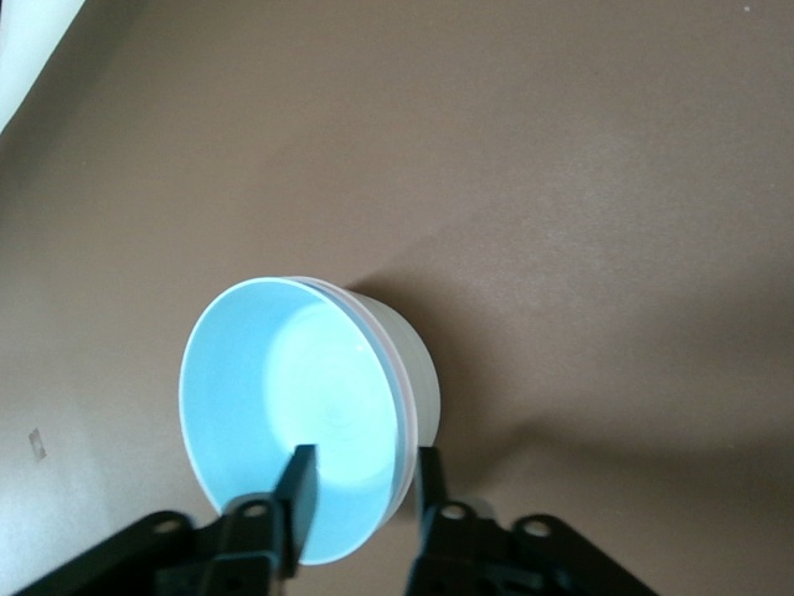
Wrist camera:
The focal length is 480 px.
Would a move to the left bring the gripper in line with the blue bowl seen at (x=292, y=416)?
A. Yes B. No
A. Yes

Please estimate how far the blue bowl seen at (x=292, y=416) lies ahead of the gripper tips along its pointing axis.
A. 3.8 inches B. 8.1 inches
A. 3.8 inches

